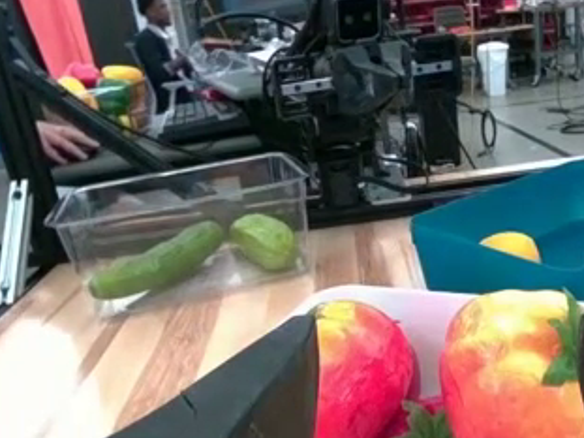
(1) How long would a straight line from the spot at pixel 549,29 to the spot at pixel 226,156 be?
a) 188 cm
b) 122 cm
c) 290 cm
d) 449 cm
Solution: d) 449 cm
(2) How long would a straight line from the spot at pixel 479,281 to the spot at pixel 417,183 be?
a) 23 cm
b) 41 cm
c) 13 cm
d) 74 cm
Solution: b) 41 cm
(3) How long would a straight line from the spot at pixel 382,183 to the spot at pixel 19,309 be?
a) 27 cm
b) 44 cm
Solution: b) 44 cm
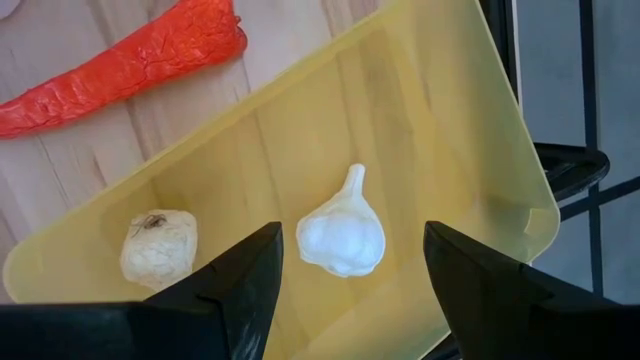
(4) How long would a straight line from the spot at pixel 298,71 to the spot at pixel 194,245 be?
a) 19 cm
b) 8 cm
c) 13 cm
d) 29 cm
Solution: c) 13 cm
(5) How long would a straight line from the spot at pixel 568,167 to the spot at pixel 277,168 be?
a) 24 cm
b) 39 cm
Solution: a) 24 cm
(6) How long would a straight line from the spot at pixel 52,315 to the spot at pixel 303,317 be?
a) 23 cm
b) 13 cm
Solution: a) 23 cm
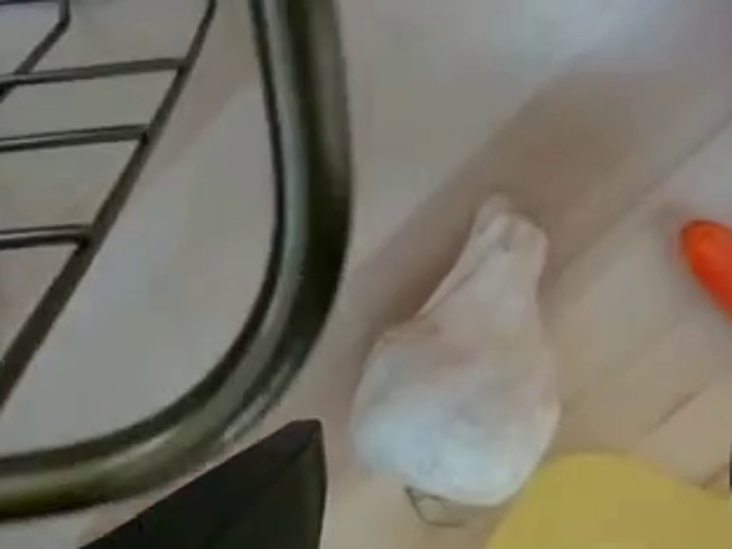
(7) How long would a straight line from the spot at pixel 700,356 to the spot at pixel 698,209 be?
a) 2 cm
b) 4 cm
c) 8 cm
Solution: b) 4 cm
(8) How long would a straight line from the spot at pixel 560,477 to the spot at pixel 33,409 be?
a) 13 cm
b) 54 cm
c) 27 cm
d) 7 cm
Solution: a) 13 cm
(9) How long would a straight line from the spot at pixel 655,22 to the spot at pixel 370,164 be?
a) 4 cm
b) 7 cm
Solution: b) 7 cm
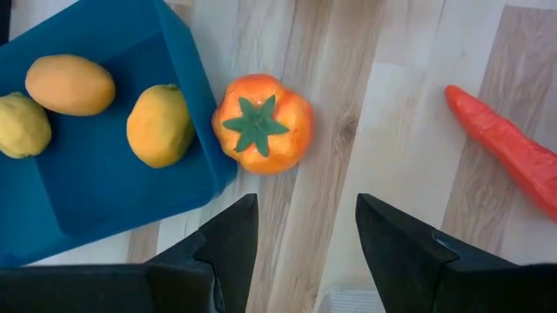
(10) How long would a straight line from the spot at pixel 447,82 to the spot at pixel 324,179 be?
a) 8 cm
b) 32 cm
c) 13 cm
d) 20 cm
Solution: c) 13 cm
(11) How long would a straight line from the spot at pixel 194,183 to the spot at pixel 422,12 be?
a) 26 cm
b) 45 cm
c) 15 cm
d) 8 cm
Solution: a) 26 cm
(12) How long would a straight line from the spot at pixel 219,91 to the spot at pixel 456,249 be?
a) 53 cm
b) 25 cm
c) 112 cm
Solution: b) 25 cm
